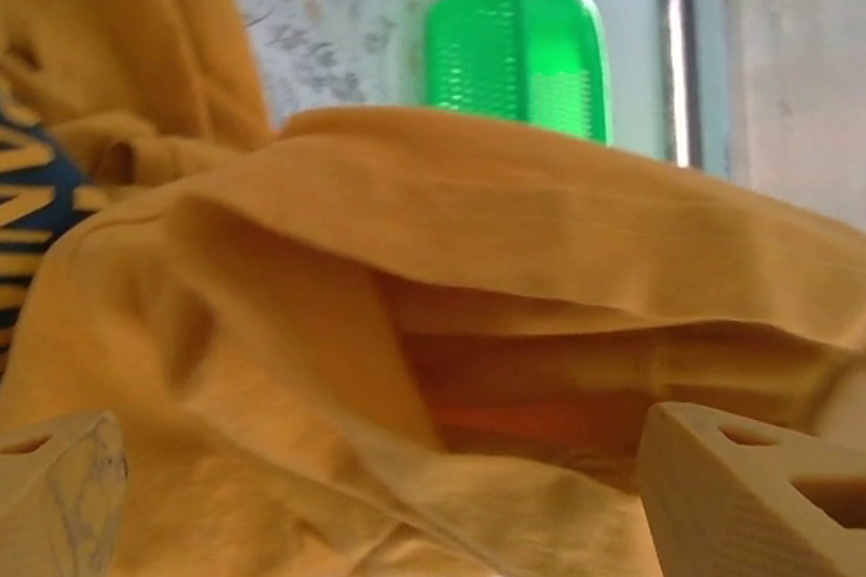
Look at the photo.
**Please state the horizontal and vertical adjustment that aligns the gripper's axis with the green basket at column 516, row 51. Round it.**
Go 10 centimetres to the right and 5 centimetres down.

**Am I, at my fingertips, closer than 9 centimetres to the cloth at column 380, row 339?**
yes

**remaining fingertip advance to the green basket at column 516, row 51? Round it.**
Still 43 centimetres.

